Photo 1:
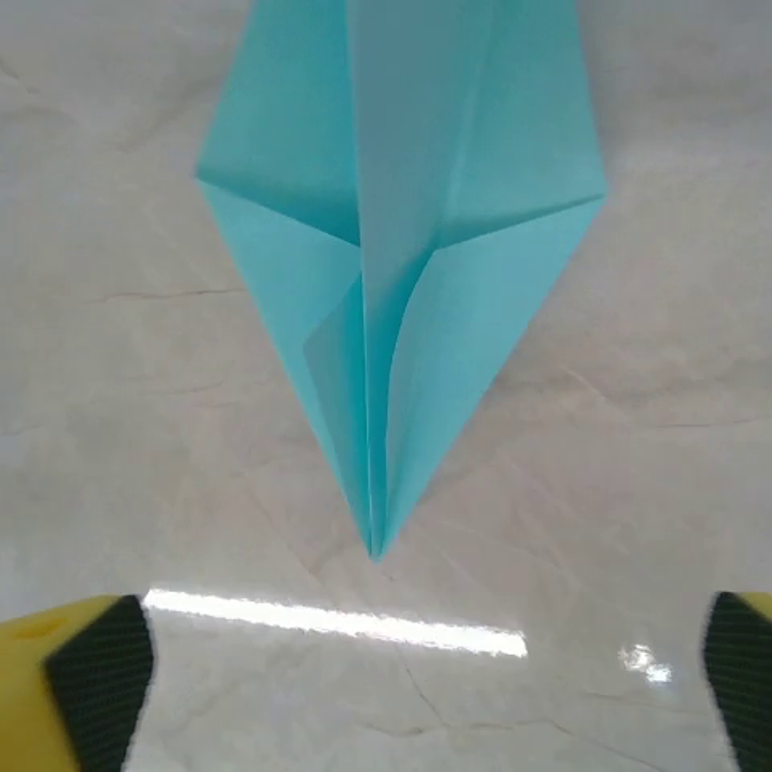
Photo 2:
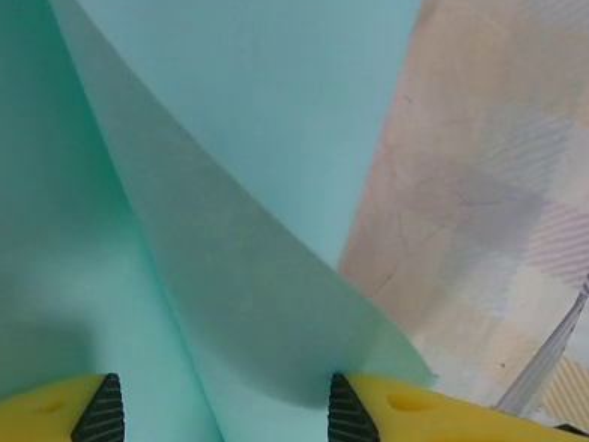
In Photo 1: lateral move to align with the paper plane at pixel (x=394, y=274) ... left: 0.8 centimetres
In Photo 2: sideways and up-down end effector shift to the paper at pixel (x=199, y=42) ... left: 0.4 centimetres; up: 5.3 centimetres
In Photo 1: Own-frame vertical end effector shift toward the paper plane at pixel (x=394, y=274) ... up
